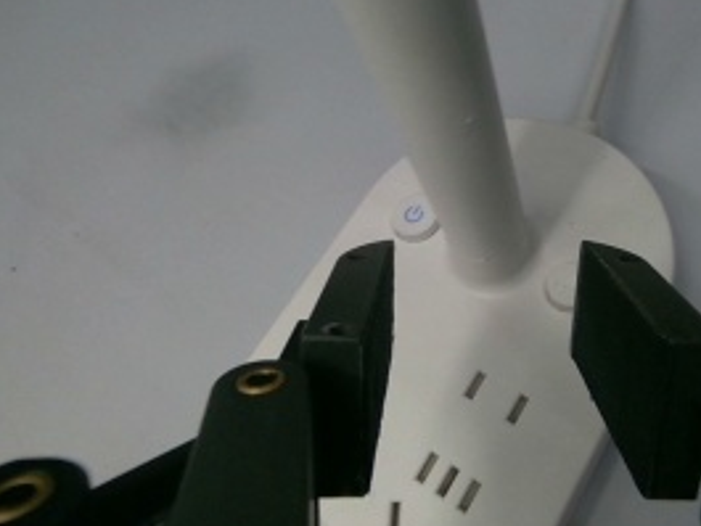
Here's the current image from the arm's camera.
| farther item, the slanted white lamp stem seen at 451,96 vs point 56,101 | point 56,101 |
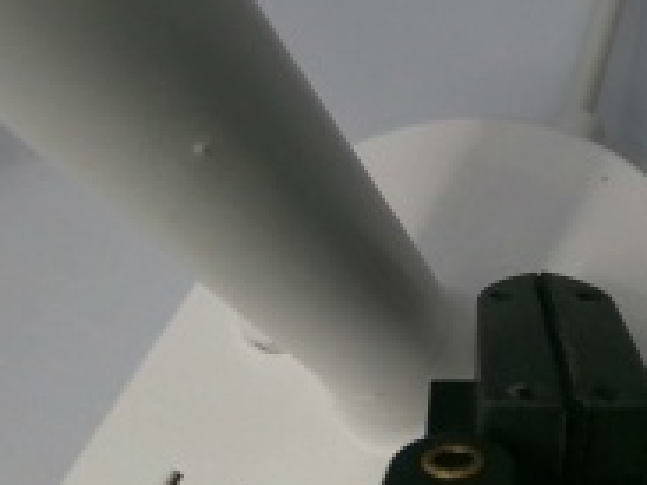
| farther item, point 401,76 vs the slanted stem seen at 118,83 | point 401,76 |
